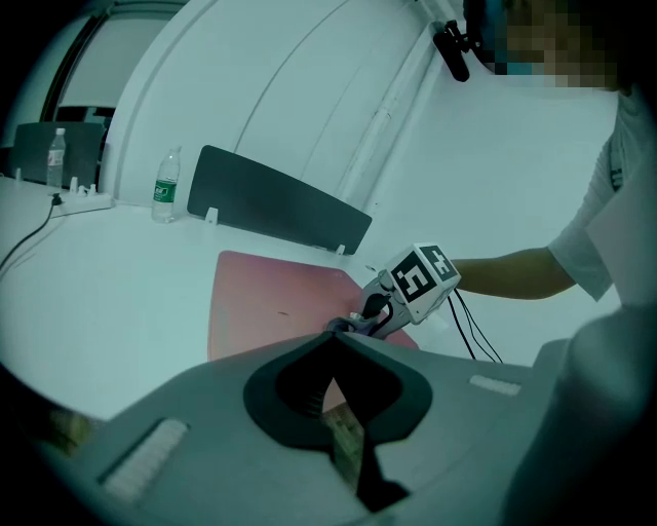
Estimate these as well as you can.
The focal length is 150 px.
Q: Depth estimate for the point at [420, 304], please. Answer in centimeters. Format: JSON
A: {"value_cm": 17.3}
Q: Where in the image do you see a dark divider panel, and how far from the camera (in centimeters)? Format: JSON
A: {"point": [276, 200], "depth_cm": 55.4}
